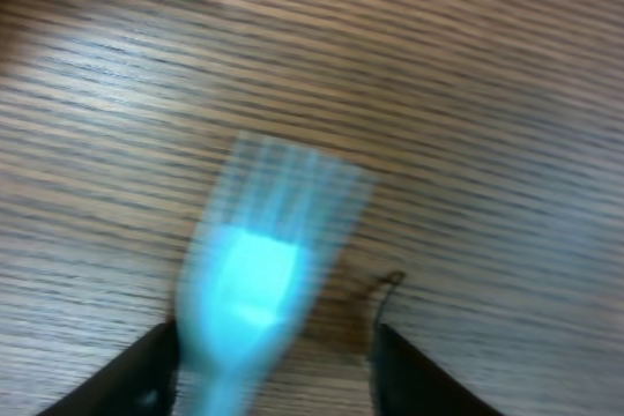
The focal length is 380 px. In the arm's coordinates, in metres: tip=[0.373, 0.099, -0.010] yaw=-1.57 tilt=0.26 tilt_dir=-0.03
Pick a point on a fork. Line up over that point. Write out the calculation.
Fork: at (274, 236)
Spot straight below the gripper: (273, 339)
Offset right in the image ≈ 0.000 m
Offset up in the image ≈ 0.027 m
Image right, in the arm's axes = (cos(yaw), sin(yaw)) = (cos(-1.57), sin(-1.57)) = (0.001, -1.000)
Image up, in the arm's axes = (-sin(yaw), cos(yaw)) = (1.000, 0.001)
Move = offset right × image right + offset up × image up = 0.000 × (0.001, -1.000) + 0.027 × (1.000, 0.001) = (0.027, 0.000) m
Target = tip + move = (0.373, 0.099) + (0.027, 0.000) = (0.400, 0.099) m
Distance to move = √(0.027² + 0.000²) = 0.027 m
Lined up to begin with (within 0.02 m)? 0.027 ≥ 0.02, so no
